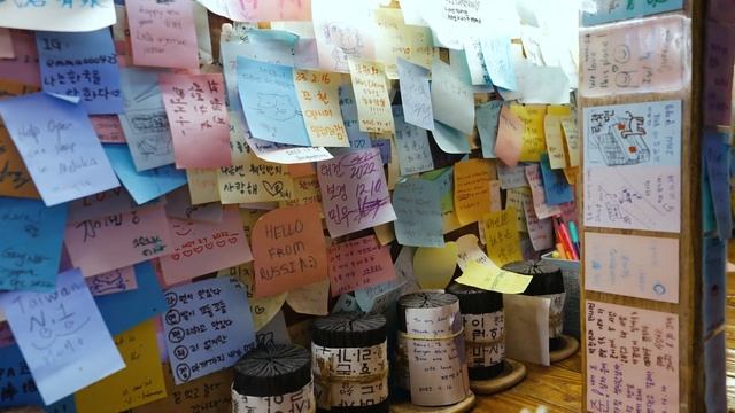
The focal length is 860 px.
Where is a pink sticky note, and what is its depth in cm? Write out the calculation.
Location: (118, 240)
Edge pixels: (68, 250), (168, 228)
Span in the image = sqrt((168 - 68)^2 + (250 - 228)^2) = 102 px
True span: about 7.8 cm
Depth = focal length * true span / span in the image = 860 * 7.8 / 102 = 65.8 cm
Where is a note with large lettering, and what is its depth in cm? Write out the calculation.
Location: (217, 322)
Edge pixels: (183, 382), (227, 278)
Span in the image = sqrt((227 - 183)^2 + (382 - 278)^2) = 113 px
True span: about 9.4 cm
Depth = focal length * true span / span in the image = 860 * 9.4 / 113 = 71.5 cm
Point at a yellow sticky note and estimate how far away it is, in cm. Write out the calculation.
Location: (320, 107)
Edge pixels: (309, 70), (333, 146)
Span in the image = sqrt((333 - 309)^2 + (146 - 70)^2) = 80 px
True span: about 7.0 cm
Depth = focal length * true span / span in the image = 860 * 7.0 / 80 = 75.2 cm
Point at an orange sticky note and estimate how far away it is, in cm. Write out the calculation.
Location: (288, 249)
Edge pixels: (270, 295), (307, 204)
Span in the image = sqrt((307 - 270)^2 + (295 - 204)^2) = 98 px
True span: about 8.5 cm
Depth = focal length * true span / span in the image = 860 * 8.5 / 98 = 74.6 cm
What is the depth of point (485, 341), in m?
0.823
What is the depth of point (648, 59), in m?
0.634
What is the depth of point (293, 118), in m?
0.732
